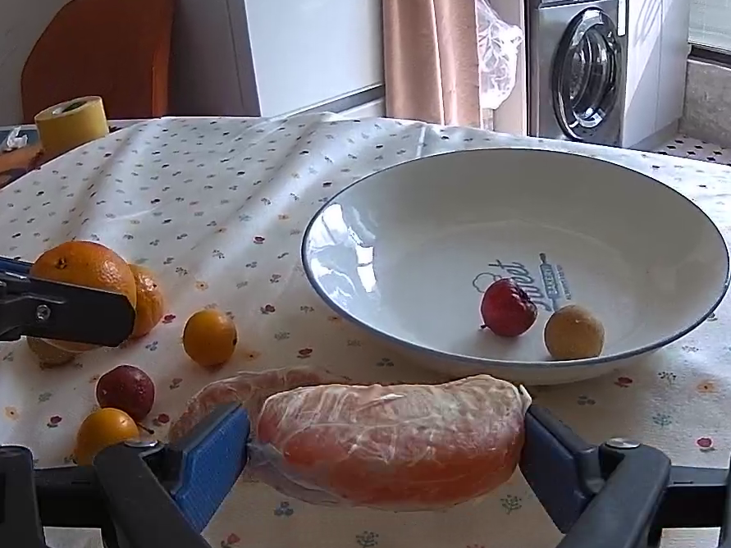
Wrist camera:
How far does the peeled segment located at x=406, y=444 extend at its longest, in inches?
2.3 inches.
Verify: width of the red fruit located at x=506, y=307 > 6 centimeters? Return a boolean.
False
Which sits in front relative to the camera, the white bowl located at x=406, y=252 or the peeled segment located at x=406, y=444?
The peeled segment.
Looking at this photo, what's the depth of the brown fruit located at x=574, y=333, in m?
0.237 meters, roughly.
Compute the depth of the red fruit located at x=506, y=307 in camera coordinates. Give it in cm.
Close to 26.1 centimeters.
